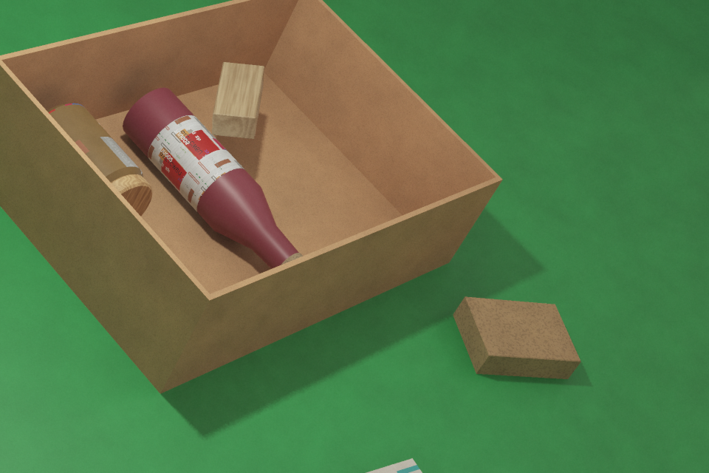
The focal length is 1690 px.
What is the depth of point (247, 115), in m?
1.601
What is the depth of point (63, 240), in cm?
146.1
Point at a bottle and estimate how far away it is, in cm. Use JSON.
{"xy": [206, 174], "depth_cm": 156.9}
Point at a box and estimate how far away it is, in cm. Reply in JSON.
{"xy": [515, 338], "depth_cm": 162.7}
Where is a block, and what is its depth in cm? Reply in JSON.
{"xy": [238, 100], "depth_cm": 161.7}
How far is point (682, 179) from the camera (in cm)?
200.7
